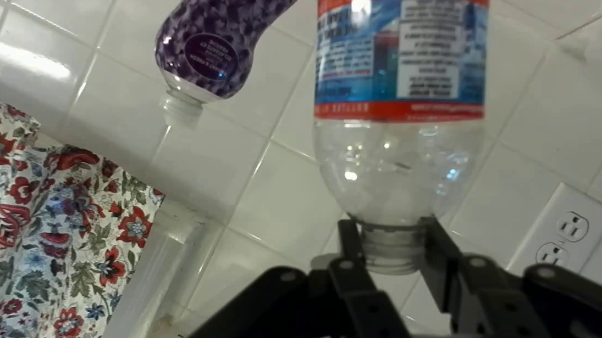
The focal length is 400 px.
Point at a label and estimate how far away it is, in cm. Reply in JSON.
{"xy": [400, 48], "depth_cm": 12.9}
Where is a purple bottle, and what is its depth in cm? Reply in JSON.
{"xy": [215, 26], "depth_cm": 26.5}
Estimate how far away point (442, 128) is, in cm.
13.5
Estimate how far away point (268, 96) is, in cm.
43.9
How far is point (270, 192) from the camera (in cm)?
44.9
